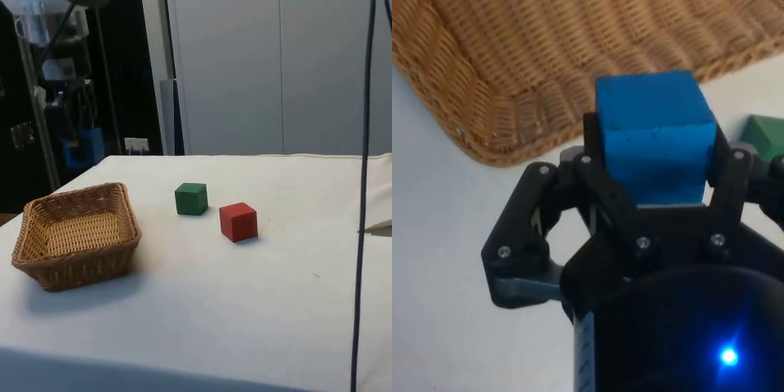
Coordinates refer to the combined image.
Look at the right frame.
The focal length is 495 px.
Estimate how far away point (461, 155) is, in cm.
46.3
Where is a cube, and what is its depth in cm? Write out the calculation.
Position in the image: (654, 135)
Edges: (604, 145), (715, 135)
Span in the image = √((715 - 604)² + (145 - 135)²) = 111 px
Physical span ≈ 4.3 cm
Depth = focal length × physical span / span in the image = 495 × 4.3 / 111 = 19.2 cm
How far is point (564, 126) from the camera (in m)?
0.38
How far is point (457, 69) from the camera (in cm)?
38.1
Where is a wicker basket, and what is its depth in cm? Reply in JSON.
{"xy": [490, 98], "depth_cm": 40.6}
